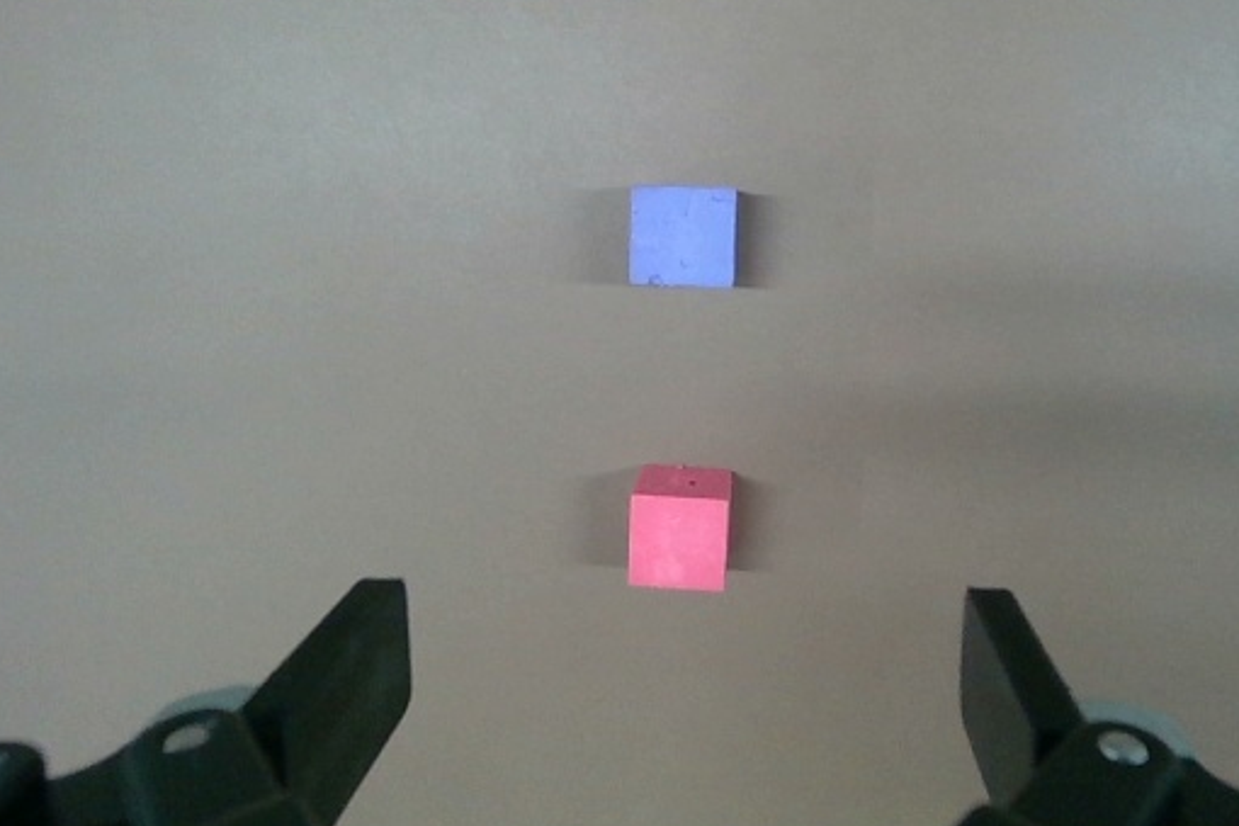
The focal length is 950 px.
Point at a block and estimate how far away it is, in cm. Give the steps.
Position in the image: (681, 504)
Edge pixels: (675, 586), (683, 467)
Size in pixels = √((683 − 675)² + (586 − 467)²) = 119 px
Physical size ≈ 7.4 cm
Distance = focal length × physical size / size in pixels = 950 × 7.4 / 119 = 59.1 cm
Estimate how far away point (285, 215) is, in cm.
61.8
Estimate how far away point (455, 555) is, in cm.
64.0
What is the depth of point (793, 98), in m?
0.60
